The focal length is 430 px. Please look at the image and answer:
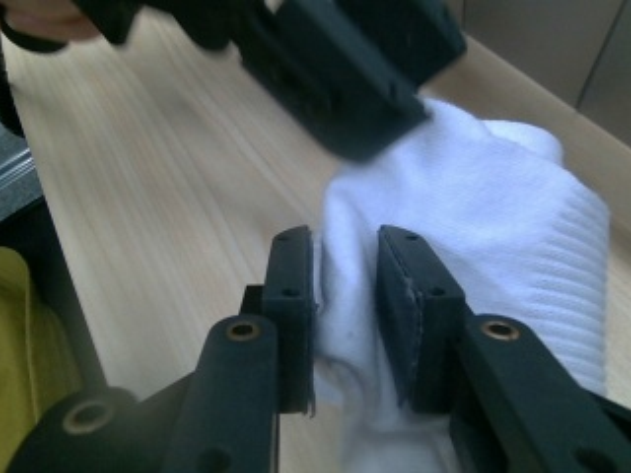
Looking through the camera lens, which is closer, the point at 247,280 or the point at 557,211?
the point at 557,211

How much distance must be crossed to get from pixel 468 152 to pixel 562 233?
0.025 meters

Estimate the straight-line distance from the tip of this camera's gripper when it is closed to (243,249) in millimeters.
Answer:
53

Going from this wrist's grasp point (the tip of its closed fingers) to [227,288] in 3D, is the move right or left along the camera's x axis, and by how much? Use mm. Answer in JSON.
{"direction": "left", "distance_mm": 37}

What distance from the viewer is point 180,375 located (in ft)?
0.449

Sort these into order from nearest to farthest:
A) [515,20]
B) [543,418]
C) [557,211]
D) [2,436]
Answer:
[543,418] → [557,211] → [515,20] → [2,436]

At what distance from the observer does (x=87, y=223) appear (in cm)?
17.4

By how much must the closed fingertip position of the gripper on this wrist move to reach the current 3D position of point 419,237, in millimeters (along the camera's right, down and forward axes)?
(15, -8, -22)

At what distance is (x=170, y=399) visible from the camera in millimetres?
60

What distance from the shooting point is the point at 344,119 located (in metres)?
0.096

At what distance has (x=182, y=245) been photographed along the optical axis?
6.30 inches

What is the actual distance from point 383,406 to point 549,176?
0.058 metres

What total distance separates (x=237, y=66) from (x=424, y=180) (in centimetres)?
13.9

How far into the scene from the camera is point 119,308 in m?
0.153

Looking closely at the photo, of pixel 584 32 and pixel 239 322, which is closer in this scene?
pixel 239 322

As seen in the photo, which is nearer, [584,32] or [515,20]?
[584,32]

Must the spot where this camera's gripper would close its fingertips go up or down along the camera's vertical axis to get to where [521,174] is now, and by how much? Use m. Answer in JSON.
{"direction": "up", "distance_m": 0.021}

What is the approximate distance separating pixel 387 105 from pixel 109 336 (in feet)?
0.408

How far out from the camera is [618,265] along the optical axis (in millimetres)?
128

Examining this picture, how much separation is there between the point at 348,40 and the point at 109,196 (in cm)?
13.4

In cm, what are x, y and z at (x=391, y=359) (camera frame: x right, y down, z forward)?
(1.5, 2.5, 8.6)

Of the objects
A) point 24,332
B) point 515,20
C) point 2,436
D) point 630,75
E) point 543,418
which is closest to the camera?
point 543,418

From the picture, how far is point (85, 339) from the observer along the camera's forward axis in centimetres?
22.3

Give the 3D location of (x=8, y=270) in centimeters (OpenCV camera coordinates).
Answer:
(-19.3, 2.2, 26.2)

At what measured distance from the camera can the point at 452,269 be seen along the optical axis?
0.090 metres

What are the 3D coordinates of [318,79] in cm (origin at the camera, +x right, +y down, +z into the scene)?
(0.1, -3.4, 9.2)

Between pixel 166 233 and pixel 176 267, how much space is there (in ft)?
0.052
